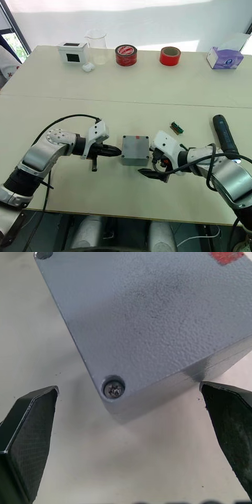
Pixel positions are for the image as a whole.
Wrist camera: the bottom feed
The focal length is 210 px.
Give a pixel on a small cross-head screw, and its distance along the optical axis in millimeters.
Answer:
(114, 388), 69 millimeters

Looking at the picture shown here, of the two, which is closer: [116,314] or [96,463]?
[116,314]

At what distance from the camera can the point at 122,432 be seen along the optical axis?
4.55 inches

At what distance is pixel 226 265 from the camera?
8.1 centimetres

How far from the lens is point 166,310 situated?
0.077 metres

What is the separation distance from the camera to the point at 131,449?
11.2 centimetres

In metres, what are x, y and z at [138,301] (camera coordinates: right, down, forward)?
(0.005, -0.029, 0.079)

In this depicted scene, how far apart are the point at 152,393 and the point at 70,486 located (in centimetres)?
6.9

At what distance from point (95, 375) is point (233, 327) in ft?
0.163

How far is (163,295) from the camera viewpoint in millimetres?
79

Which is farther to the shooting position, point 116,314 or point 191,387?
point 191,387

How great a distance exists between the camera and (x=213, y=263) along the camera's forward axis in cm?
8.2

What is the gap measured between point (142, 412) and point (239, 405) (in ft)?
0.161

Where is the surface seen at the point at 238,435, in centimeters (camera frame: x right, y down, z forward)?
(4.0, 2.1, 7.7)

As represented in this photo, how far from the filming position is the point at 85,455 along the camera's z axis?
0.366 feet

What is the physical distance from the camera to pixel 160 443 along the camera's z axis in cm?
11.2

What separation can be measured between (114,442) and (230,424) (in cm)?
5.9

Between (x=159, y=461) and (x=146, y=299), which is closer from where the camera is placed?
(x=146, y=299)
